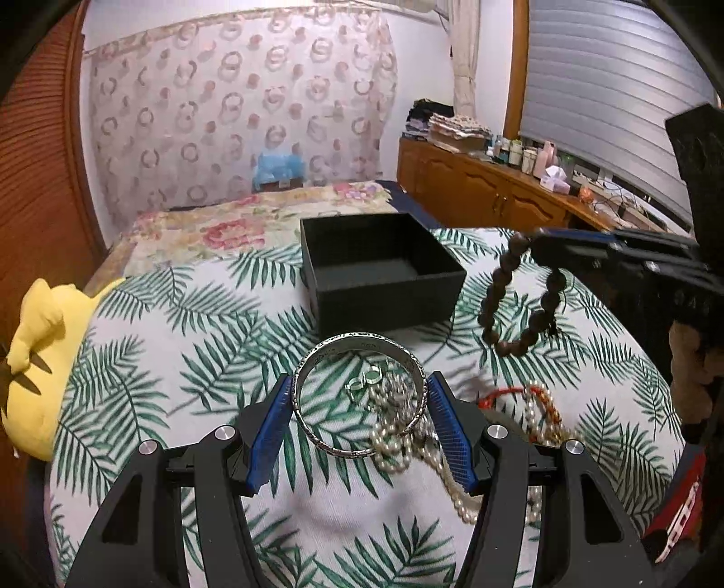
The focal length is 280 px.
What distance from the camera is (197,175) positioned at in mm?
1569

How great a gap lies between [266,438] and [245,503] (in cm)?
10.3

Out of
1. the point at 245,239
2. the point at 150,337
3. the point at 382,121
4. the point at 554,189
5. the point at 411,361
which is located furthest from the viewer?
the point at 382,121

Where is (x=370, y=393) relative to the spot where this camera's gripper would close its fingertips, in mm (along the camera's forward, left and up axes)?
(66, -6, -27)

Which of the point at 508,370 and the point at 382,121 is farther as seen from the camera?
the point at 382,121

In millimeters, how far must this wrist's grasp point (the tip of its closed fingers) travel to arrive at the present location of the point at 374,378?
80

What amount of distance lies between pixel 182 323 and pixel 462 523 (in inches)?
11.44

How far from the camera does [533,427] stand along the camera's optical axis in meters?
0.174

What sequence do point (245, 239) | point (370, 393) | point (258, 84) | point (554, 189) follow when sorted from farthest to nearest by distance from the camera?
point (258, 84), point (554, 189), point (245, 239), point (370, 393)

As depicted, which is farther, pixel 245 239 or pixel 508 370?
pixel 245 239

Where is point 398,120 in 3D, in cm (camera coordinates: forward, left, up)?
(187.8, -29.8, 152.2)

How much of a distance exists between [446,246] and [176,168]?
6.611ft

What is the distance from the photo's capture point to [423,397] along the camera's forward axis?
120 mm

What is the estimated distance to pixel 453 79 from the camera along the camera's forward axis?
5.401ft

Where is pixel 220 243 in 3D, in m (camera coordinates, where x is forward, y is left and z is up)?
(0.923, 0.529, 0.243)

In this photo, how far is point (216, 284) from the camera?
0.282m

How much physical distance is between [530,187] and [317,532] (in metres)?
1.477

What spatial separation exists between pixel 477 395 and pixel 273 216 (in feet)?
3.685

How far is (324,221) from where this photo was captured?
11.36 inches

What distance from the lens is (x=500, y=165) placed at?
1.364m

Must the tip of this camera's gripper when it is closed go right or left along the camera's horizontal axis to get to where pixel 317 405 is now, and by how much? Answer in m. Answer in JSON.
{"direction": "left", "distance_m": 0.032}

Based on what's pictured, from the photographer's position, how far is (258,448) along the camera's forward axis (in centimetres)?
7.1

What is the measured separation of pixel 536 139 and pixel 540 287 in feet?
5.714

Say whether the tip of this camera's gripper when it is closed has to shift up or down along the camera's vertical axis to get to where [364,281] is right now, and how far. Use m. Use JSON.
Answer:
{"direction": "up", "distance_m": 0.064}

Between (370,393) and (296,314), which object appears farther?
(296,314)

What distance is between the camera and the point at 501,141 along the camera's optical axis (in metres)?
1.462

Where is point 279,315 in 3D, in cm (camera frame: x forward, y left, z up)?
(25.3, 7.7, -0.7)
